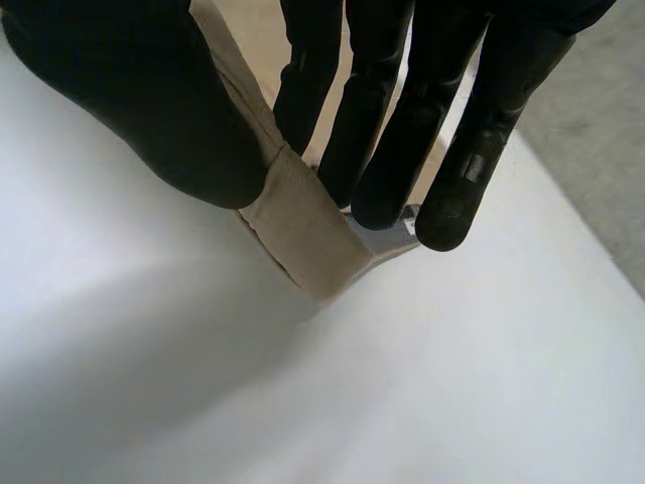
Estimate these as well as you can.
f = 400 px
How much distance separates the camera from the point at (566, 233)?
61.4 cm or so.
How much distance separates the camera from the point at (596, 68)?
58.7 cm or so.
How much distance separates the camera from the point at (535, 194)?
62.3 cm or so.
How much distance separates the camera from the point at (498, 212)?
56.6 cm or so.
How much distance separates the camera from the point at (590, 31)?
58.0 cm or so.
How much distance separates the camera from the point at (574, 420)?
45.1 cm or so.
